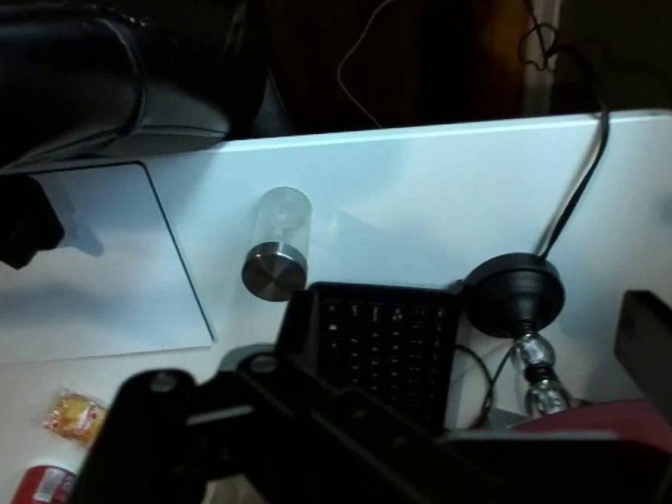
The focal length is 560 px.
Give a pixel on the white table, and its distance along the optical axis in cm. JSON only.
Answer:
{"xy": [402, 184], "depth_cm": 43.7}

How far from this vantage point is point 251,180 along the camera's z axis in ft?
1.441

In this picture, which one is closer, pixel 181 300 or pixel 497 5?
pixel 181 300

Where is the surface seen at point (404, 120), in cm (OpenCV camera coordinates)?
(13.5, -25.9, 109.6)

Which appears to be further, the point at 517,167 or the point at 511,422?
the point at 511,422

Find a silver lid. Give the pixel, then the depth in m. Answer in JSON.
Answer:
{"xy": [274, 272], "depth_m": 0.380}

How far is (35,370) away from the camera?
0.571m

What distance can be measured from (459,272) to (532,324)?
0.247 ft

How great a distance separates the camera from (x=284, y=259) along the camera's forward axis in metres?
0.374

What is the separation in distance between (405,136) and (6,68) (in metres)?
0.263

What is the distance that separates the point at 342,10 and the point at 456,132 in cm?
70.0

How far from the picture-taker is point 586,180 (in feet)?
1.322

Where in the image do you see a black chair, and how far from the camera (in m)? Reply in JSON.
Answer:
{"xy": [20, 85], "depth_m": 0.224}

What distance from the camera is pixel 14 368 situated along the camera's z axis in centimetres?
57.0

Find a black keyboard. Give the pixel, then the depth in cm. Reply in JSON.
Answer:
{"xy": [386, 344], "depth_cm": 51.3}

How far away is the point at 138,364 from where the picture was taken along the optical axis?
0.564 m

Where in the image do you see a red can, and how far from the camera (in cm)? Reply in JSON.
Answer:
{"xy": [41, 497], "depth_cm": 60.1}

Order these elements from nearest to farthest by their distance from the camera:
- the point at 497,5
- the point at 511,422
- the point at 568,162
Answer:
the point at 568,162 < the point at 511,422 < the point at 497,5

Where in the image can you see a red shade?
(600, 425)

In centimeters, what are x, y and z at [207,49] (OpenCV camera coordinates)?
(-8.3, -13.2, 36.8)

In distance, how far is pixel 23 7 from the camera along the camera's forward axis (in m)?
0.232

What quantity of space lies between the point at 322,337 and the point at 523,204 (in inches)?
8.42

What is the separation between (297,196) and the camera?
0.435 m
